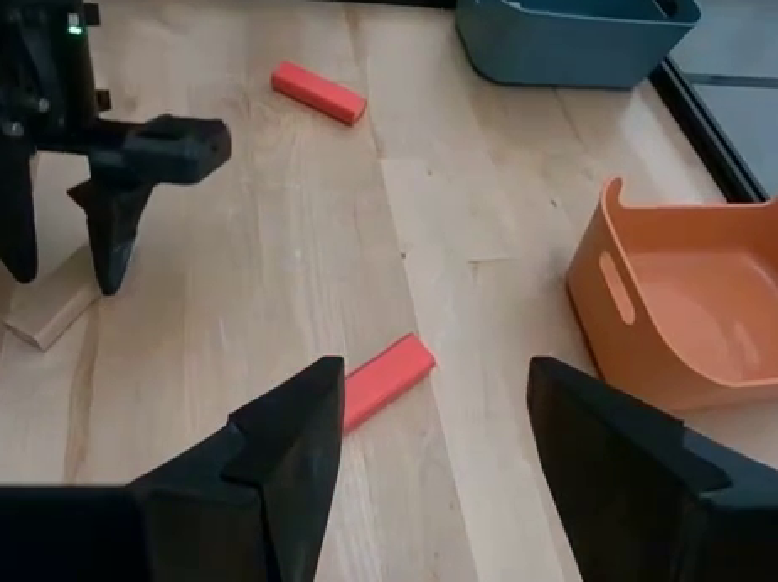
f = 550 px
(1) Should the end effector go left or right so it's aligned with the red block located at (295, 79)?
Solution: Left.
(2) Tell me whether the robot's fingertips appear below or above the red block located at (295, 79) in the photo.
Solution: The robot's fingertips appear below the red block located at (295, 79) in the photo.
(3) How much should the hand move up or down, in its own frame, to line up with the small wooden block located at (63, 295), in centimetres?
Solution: Move 6cm down.
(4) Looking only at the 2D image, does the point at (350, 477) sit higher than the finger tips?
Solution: No.
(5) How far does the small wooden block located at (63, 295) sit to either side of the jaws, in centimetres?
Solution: Something like 20cm left.
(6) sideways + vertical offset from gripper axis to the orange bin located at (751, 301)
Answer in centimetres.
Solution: Move 26cm right and 10cm down.
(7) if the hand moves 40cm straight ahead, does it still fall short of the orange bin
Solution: No.
